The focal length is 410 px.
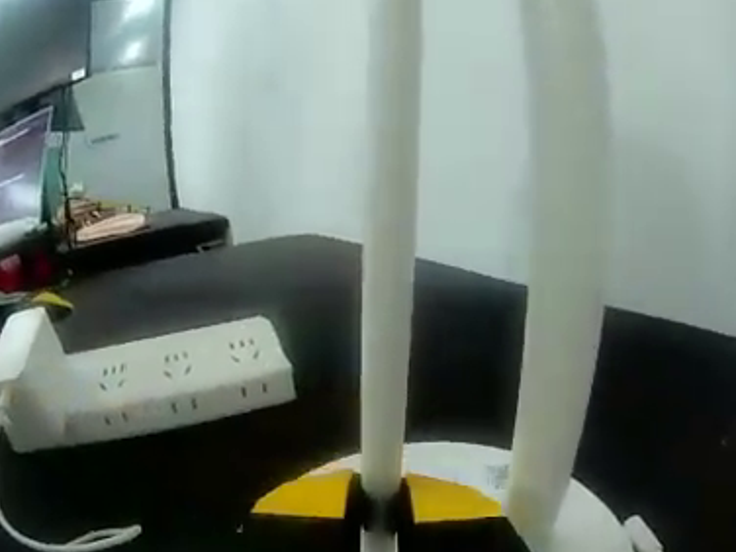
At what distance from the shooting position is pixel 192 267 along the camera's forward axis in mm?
631

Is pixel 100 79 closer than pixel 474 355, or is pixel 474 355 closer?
pixel 474 355

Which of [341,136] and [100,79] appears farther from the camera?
[100,79]

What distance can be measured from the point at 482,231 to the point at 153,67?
276.3cm

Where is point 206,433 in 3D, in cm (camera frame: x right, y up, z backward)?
(-9.2, -8.9, -21.0)

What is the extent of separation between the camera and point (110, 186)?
7.704ft

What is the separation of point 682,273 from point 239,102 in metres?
1.23

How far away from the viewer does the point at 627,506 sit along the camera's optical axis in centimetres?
12.8

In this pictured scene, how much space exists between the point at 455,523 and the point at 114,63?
313.6 centimetres

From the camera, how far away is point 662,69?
0.26 metres

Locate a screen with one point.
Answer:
(14, 57)

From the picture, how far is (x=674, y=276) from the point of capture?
0.981ft

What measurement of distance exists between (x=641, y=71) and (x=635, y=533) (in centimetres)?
36.2

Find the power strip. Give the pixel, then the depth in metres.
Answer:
(161, 378), 0.217 metres

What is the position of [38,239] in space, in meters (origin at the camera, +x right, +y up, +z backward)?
(-0.664, 0.077, -0.636)

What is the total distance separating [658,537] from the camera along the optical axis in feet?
0.35

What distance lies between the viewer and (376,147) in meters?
0.08

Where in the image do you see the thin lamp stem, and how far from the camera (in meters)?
(388,165), 0.082 meters

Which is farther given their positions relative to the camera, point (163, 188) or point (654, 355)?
point (163, 188)

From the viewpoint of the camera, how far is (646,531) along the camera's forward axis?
0.11 meters
